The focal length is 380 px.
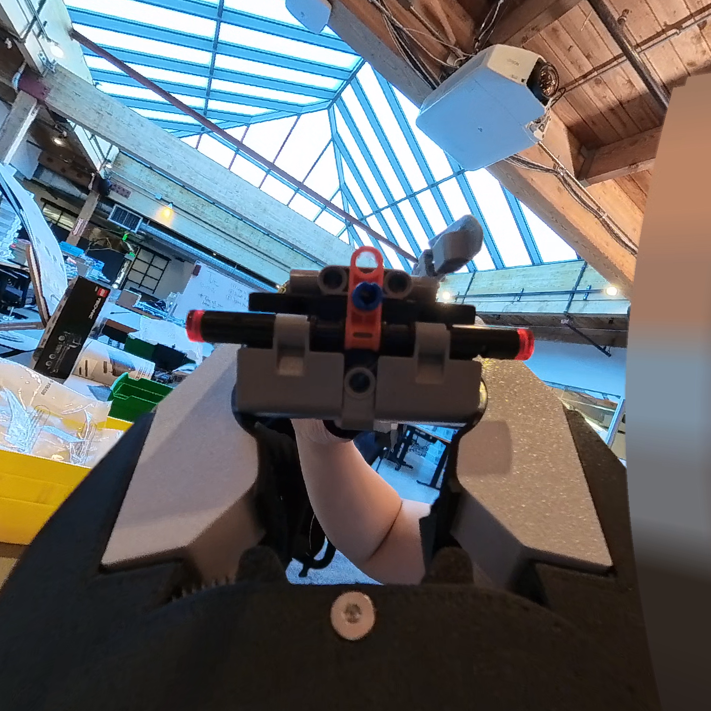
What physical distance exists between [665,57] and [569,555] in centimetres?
329.8

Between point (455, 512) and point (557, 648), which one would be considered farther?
point (455, 512)

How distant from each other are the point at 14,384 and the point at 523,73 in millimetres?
2216

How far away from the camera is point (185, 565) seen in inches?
2.46

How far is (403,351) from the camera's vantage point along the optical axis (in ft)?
0.30

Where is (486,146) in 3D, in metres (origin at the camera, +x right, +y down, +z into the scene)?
(0.792, -1.251, 2.226)

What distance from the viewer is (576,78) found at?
2.50 m

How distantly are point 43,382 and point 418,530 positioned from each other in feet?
1.85

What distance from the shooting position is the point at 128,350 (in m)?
1.54

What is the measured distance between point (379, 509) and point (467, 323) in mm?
310

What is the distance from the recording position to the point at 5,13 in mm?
4091

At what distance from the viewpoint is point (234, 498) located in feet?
0.23

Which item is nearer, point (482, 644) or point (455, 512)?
point (482, 644)

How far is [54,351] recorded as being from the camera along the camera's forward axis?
963mm

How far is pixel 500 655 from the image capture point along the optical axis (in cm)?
4.6

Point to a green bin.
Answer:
(137, 395)

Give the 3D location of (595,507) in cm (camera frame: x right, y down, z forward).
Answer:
(4.3, 2.7, 6.6)

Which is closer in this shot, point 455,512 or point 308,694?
point 308,694

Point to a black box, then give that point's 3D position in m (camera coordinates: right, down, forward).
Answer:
[71, 332], at (-0.720, -0.059, 0.976)
